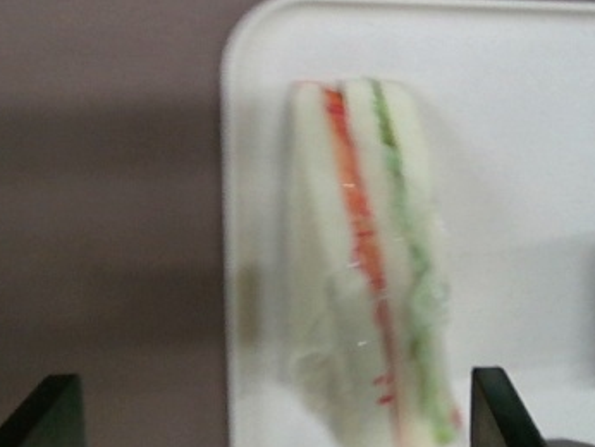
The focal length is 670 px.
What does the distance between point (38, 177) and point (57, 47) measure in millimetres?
58

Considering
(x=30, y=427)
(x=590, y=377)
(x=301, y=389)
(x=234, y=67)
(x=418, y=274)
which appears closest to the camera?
(x=30, y=427)

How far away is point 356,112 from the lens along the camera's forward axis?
10.76 inches

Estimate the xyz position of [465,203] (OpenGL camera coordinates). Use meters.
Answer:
(0.076, 0.009, -0.297)

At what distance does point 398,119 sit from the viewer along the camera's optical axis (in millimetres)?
277

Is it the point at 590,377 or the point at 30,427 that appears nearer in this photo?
the point at 30,427

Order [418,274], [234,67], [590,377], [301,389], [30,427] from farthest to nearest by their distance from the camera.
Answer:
[590,377] > [301,389] > [234,67] > [418,274] > [30,427]

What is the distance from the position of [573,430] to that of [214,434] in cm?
18.1

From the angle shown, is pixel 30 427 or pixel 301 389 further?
pixel 301 389

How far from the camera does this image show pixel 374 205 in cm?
26.0

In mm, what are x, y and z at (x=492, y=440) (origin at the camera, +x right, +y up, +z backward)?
(38, -42, -130)

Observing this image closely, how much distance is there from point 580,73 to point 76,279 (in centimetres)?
24.4

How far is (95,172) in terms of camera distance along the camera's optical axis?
0.301 metres

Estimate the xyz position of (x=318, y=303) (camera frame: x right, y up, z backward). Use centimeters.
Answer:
(0.9, -3.2, -27.3)

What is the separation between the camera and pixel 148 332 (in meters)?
0.327

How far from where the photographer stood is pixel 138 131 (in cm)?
29.4

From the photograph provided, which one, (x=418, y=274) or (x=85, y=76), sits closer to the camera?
(x=418, y=274)

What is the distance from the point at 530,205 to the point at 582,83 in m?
0.059

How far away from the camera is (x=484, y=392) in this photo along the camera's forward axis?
136 millimetres

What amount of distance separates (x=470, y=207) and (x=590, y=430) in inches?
5.51

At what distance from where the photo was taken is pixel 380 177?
26.4 centimetres

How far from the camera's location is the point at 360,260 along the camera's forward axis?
9.99 inches

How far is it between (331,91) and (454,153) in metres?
0.062
